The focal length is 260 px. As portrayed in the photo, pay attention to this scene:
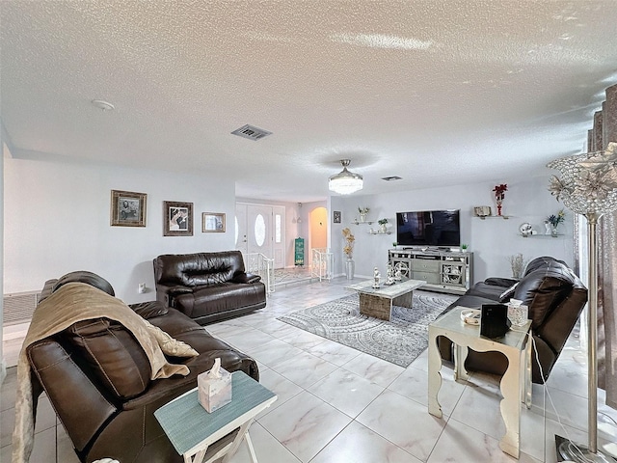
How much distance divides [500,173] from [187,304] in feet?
17.4

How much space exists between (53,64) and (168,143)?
141 cm

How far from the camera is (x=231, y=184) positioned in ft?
17.3

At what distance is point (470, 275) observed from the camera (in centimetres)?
534

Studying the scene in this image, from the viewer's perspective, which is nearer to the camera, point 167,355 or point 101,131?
point 167,355

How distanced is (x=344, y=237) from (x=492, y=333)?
19.8 feet

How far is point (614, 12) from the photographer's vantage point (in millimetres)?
1194

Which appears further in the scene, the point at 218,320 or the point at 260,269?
the point at 260,269

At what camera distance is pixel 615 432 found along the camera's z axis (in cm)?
166

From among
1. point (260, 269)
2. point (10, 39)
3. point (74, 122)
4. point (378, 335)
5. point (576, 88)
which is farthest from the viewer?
point (260, 269)

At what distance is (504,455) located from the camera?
150 centimetres

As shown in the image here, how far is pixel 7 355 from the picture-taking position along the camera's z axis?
2.76 meters

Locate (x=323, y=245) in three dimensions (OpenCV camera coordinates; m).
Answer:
(0.54, 0.51, 9.43)

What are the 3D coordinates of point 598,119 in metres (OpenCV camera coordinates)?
(2.30, -0.89, 2.05)

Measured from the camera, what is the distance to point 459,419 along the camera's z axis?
1.80 m

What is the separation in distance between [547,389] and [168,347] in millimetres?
2959

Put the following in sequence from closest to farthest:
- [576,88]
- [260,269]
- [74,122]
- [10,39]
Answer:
[10,39], [576,88], [74,122], [260,269]

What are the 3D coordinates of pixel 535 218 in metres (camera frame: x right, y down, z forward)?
(4.17, -0.24, 4.76)

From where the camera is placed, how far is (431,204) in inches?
235

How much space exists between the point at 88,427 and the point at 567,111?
3815 mm

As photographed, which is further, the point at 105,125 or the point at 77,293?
the point at 105,125

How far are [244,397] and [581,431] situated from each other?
7.20ft

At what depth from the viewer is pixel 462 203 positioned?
5.55 metres
